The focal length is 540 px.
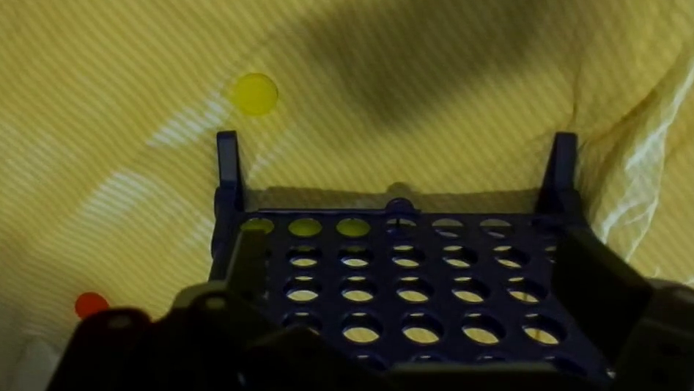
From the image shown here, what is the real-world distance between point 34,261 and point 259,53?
270 mm

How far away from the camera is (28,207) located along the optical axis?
0.425 metres

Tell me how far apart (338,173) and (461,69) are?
122 mm

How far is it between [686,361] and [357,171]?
341 millimetres

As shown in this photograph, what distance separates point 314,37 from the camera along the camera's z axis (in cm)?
37.5

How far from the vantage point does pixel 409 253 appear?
370mm

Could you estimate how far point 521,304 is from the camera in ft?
1.072

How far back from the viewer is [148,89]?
38.5 centimetres

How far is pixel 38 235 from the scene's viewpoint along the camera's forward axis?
437mm

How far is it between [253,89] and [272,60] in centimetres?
2.6

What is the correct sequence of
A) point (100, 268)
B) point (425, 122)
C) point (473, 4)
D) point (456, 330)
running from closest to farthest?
1. point (456, 330)
2. point (473, 4)
3. point (425, 122)
4. point (100, 268)

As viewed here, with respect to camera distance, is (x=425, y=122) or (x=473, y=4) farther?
(x=425, y=122)

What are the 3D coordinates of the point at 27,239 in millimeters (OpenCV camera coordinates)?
(-269, 37, 439)

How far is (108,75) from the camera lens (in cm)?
37.7

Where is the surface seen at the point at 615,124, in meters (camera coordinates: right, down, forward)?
(0.192, -0.051, 0.397)

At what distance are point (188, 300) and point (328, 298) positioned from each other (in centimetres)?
21.3

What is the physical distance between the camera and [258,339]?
9.8cm

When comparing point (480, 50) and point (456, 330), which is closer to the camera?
point (456, 330)

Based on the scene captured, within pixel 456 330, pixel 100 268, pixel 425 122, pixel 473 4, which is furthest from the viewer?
pixel 100 268

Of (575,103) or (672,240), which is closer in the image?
(575,103)

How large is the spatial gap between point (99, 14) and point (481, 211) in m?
0.322

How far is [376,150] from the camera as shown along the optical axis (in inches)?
16.52

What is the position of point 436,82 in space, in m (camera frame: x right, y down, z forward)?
(0.064, -0.082, 0.392)
